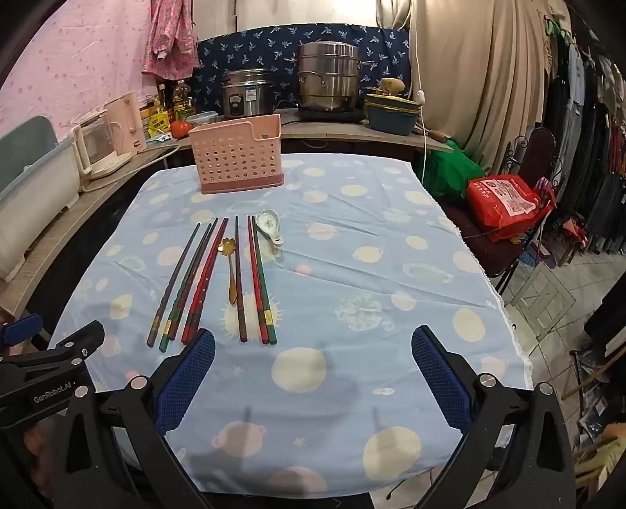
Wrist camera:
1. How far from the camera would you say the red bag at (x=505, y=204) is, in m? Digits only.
0.75
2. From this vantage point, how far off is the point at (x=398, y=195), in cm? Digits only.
46
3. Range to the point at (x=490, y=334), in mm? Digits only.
228
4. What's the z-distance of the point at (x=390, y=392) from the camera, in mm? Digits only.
194
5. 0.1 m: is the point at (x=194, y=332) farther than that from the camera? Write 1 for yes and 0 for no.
1
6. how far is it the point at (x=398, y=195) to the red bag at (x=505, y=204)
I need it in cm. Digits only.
70
